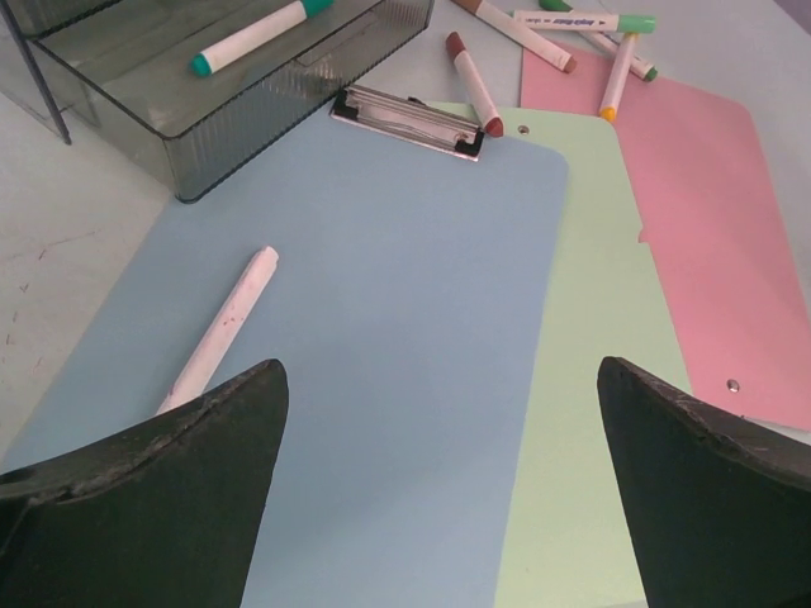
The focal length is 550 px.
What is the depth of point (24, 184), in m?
0.28
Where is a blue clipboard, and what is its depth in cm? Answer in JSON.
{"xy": [409, 231], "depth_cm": 32.0}
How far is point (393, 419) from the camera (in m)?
0.27
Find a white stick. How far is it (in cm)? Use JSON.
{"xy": [212, 347], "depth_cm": 25.6}
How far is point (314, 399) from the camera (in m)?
0.26
